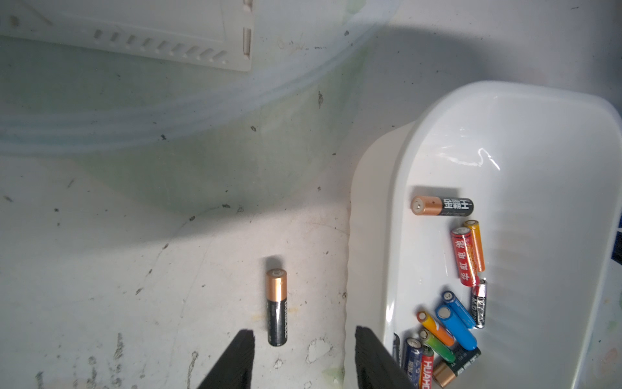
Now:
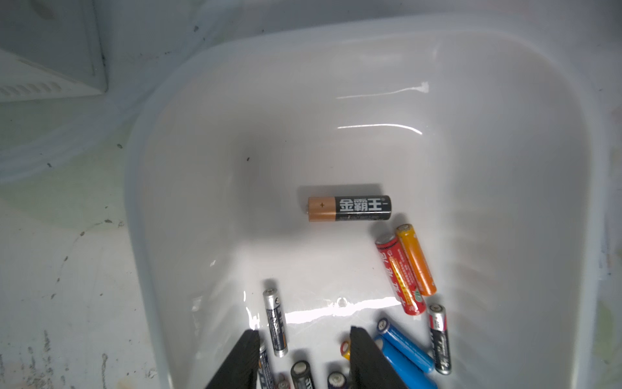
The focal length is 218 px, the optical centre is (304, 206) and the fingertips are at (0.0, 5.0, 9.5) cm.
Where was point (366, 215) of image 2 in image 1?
[458, 212]
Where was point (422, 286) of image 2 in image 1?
[478, 265]
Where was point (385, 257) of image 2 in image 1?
[462, 243]
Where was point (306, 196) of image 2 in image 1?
[414, 195]
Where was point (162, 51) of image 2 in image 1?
[312, 44]
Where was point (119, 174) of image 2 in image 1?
[248, 158]
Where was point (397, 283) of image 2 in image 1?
[467, 263]
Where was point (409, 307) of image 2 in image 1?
[471, 280]
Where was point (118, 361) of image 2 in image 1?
[210, 358]
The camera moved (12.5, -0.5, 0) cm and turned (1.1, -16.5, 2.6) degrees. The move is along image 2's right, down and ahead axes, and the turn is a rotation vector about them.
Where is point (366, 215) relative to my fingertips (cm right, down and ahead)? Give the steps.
Same point in image 1: (458, 212)
Lens distortion: small
Corrected for the turn = (458, 212) rotated by (-1.1, 16.5, -2.6) degrees = (581, 208)
Disparity in x = 581 - 366 = 215 px
Pixels from centre = 581 - 304 = 277 px
Depth = (focal length * move right - pixels from centre * move ahead) / disparity = (218 * 12.5 - 277 * 0) / 215 = (2725 - 0) / 215 = 2725 / 215 = 12.7 cm
Right of the camera = (x - centre x) * depth / focal length = (366 - 304) * 12.7 / 218 = 3.6 cm
Down from the camera = (y - centre y) * depth / focal length = (215 - 206) * 12.7 / 218 = 0.5 cm
Offset = (right, down, depth) - fingertips = (3.6, 0.5, 12.7) - (0.0, 5.0, 9.5) = (3.6, -4.5, 3.2) cm
Between the fingers? no
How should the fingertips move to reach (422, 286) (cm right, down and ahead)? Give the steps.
Same point in image 1: (478, 265)
Lens distortion: small
Corrected for the turn = (478, 265) rotated by (-1.1, 16.5, -2.6) degrees = (623, 280)
Disparity in x = 623 - 422 = 201 px
Pixels from centre = 623 - 304 = 319 px
Depth = (focal length * move right - pixels from centre * move ahead) / disparity = (218 * 12.5 - 319 * 0) / 201 = (2725 - 0) / 201 = 2725 / 201 = 13.6 cm
Right of the camera ≈ 7.4 cm
Down from the camera ≈ 4.6 cm
Offset = (right, down, depth) - fingertips = (7.4, 4.6, 13.6) - (0.0, 5.0, 9.5) = (7.4, -0.4, 4.1) cm
Between the fingers? no
